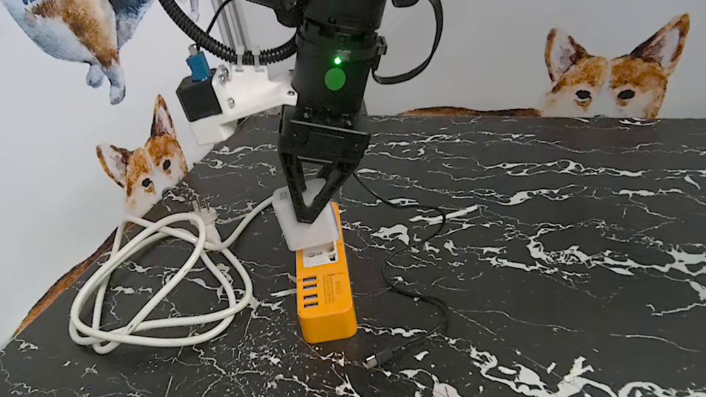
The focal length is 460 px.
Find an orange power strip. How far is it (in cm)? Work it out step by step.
Location: (325, 305)
Edge pixels: (296, 277), (347, 269)
Apparent span = √((347 - 296)² + (277 - 269)²) = 52 px
Actual span ≈ 4.6 cm
Distance from the camera = focal length · actual span / apparent span = 460 · 4.6 / 52 = 40.7 cm
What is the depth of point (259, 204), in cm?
60.3
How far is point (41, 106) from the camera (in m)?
0.546
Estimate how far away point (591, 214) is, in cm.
45.8
